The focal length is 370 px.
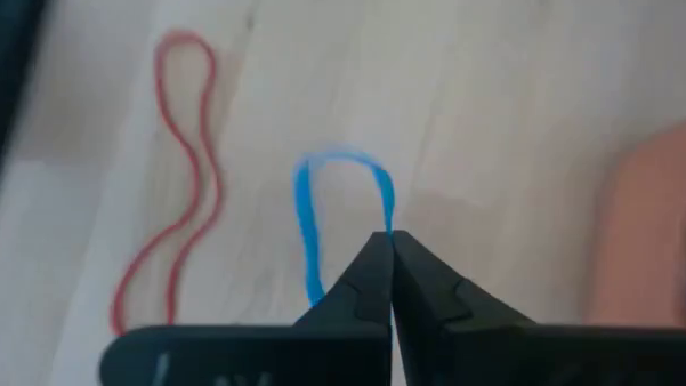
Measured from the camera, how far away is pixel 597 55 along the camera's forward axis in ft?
0.634

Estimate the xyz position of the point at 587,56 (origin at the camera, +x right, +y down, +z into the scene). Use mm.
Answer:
(129, -72, 193)

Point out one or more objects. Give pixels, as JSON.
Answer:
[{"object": "thin blue band", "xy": [307, 216]}, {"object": "thin red band", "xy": [195, 182]}]

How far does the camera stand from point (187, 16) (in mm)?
179

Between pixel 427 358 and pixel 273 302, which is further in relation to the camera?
pixel 273 302

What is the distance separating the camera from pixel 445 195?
184 millimetres

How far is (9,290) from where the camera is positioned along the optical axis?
0.554 feet

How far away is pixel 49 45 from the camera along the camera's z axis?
0.570 ft

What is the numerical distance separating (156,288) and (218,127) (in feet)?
0.267

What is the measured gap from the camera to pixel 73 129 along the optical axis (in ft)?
0.568

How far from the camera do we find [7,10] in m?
0.167

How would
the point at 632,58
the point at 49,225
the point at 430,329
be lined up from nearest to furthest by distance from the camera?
the point at 430,329, the point at 49,225, the point at 632,58

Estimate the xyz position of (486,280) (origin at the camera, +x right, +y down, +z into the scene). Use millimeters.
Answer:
(72, 44, 184)

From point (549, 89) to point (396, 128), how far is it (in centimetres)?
8.4

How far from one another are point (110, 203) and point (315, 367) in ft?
0.575

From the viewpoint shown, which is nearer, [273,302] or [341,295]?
[341,295]

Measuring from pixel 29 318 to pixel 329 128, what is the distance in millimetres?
165

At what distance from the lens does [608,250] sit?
0.178m
